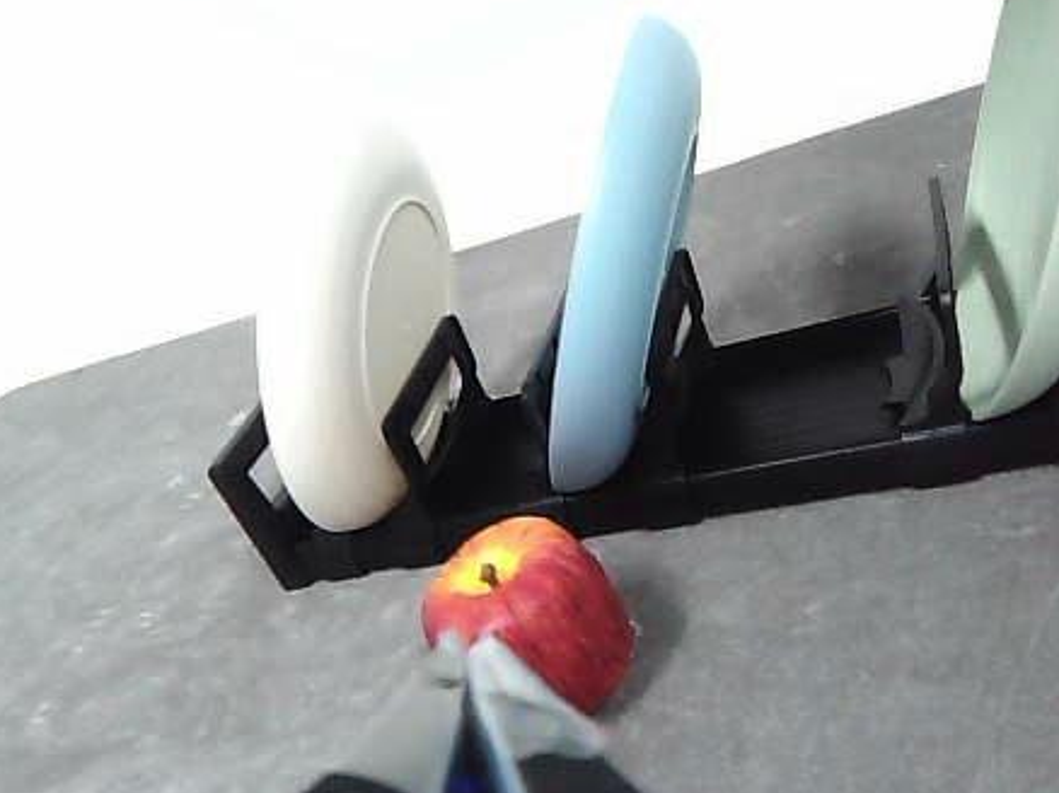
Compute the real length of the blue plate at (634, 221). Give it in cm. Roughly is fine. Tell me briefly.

close to 18 cm

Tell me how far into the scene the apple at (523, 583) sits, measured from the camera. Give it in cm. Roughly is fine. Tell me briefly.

Approximately 37 cm.

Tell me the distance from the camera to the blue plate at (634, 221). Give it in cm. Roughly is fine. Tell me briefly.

Around 37 cm.

